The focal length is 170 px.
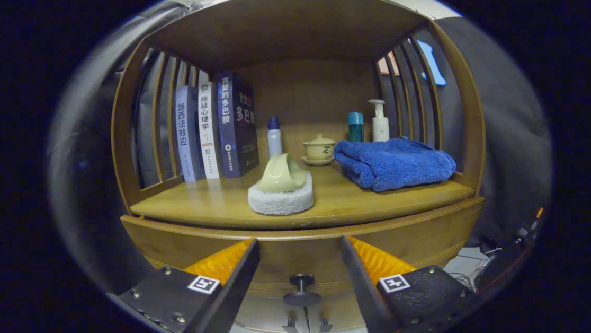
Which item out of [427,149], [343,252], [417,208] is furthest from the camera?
[427,149]

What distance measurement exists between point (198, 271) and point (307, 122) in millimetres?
481

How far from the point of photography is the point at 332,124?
1.611 feet

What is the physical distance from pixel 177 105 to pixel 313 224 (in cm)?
40.0

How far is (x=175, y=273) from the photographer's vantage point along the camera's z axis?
60 millimetres

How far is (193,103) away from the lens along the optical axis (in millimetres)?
331

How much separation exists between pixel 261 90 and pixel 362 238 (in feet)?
1.65

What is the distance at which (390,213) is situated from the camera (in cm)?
15.7

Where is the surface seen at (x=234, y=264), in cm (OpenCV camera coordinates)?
(-4.2, 7.3, 9.2)

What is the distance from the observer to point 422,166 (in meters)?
0.19

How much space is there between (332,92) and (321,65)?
11.3 centimetres

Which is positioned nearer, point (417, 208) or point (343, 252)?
point (343, 252)

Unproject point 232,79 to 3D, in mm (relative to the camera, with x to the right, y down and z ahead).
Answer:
(-139, -218, 316)

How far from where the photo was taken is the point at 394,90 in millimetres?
365

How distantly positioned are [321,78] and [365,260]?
529 mm

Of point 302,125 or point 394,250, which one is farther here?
point 302,125

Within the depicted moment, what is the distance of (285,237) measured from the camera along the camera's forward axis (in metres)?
0.14

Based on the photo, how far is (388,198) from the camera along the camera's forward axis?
18.7 centimetres

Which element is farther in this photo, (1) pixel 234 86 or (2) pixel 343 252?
(1) pixel 234 86

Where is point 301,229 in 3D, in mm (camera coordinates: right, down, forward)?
(5, 71, 162)

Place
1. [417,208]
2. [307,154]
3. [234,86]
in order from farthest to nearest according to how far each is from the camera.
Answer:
[307,154] → [234,86] → [417,208]

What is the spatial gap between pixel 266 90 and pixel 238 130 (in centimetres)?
20.9

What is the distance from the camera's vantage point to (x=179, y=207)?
201 millimetres
